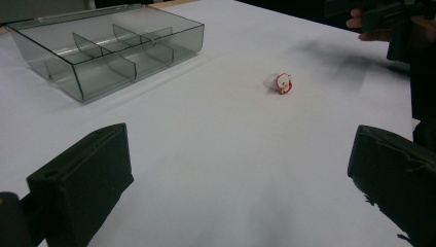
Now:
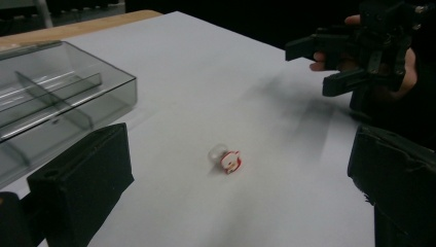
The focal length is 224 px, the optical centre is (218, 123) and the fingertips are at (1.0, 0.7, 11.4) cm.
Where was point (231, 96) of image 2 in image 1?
[276, 50]
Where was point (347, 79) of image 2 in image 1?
[384, 13]
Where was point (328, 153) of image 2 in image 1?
[366, 89]
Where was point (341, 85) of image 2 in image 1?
[379, 19]
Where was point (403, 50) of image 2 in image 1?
out of view
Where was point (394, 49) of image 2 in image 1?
out of view
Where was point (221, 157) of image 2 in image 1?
[276, 77]
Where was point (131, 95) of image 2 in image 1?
[198, 40]
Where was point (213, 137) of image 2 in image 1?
[265, 73]
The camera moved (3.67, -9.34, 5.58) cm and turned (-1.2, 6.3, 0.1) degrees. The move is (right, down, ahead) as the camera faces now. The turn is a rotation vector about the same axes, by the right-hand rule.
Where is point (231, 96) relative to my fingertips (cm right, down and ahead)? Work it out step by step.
In image 1: (276, 50)
Lens distortion: small
With the camera's turn undone = (276, 50) rotated by (1.2, -6.3, -0.1) degrees = (251, 46)
Shift in y = 46 - 96 = -50 px
Pixels from centre = 46 - 123 = -77 px
Depth = (focal length × move down - pixels from centre × move ahead) / shift = (224 × (-9.34) - (-77) × 5.58) / (-50) = (-2092.16 - (-429.66)) / (-50) = -1662.5 / (-50) = 33.2 cm
Right of the camera = (x - centre x) × depth / focal length = (231 - 218) × 33.2 / 224 = 1.9 cm
Down from the camera = (y - centre y) × depth / focal length = (96 - 123) × 33.2 / 224 = -4.0 cm
From the fingertips = (right, down, depth) - fingertips = (1.9, -4.0, 33.2) - (1.0, 0.7, 11.4) = (0.9, -4.7, 21.8) cm
Is that point where the fingertips would close? no
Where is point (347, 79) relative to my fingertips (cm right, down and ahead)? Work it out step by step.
In image 1: (384, 13)
Lens distortion: small
With the camera's turn undone = (384, 13) rotated by (1.2, -6.3, -0.1) degrees = (350, 15)
Shift in y = 15 - 79 = -64 px
Pixels from centre = 15 - 123 = -108 px
Depth = (focal length × move down - pixels from centre × move ahead) / shift = (224 × (-9.34) - (-108) × 5.58) / (-64) = (-2092.16 - (-602.64)) / (-64) = -1489.52 / (-64) = 23.3 cm
Right of the camera = (x - centre x) × depth / focal length = (347 - 218) × 23.3 / 224 = 13.4 cm
Down from the camera = (y - centre y) × depth / focal length = (79 - 123) × 23.3 / 224 = -4.6 cm
From the fingertips = (right, down, depth) - fingertips = (13.4, -4.6, 23.3) - (1.0, 0.7, 11.4) = (12.4, -5.3, 11.9) cm
Is that point where the fingertips would close? no
